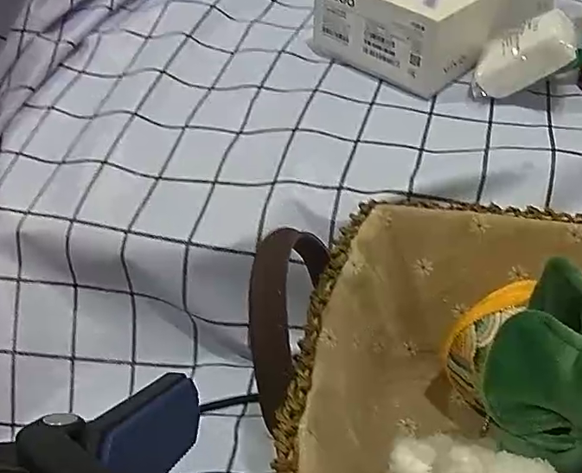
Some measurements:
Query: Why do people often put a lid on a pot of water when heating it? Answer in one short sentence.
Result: A lid keeps the heat in, so the water boils sooner.
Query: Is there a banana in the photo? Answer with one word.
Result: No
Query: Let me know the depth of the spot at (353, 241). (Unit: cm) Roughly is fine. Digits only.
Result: 28
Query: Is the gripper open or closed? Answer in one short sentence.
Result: Only one part of what looks like the gripper is in view, so it's not possible to tell.
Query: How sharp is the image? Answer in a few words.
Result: Slightly soft and grainy.
